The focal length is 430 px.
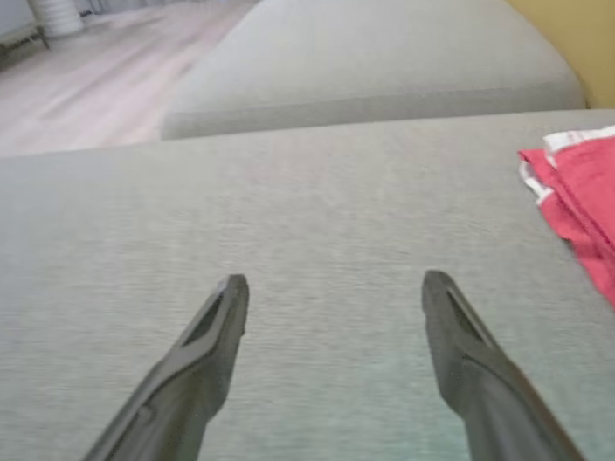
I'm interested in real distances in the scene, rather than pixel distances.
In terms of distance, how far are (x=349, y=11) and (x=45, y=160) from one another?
1.858ft

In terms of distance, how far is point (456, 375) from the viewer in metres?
0.081

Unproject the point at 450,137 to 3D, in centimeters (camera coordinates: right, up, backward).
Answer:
(10.7, 6.9, -32.0)

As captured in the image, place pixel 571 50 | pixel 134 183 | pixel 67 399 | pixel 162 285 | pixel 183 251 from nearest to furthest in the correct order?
pixel 67 399 < pixel 162 285 < pixel 183 251 < pixel 134 183 < pixel 571 50

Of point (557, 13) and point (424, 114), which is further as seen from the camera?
point (557, 13)

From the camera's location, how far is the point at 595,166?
0.216m

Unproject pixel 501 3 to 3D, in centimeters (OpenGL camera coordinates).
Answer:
(33.2, 38.9, -73.1)

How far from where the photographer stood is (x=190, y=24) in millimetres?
2758

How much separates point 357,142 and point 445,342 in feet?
0.858

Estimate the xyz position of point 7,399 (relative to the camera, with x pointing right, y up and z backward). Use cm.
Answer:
(-12.6, -7.1, -18.0)

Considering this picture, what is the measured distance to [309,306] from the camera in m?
0.196

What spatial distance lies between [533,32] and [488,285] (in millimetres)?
567

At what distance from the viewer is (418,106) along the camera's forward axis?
0.523 m

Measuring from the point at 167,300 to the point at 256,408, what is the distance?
3.05 inches

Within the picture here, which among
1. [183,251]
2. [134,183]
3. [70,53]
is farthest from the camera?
[70,53]

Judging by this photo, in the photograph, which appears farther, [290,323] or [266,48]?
[266,48]

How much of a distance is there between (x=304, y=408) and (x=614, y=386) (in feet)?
0.376

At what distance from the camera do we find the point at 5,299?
0.230 metres

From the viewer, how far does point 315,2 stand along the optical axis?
0.850m

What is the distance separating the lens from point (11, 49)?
9.593 ft

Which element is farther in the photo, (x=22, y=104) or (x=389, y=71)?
(x=22, y=104)

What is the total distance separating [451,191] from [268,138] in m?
0.167

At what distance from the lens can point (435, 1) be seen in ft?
2.496
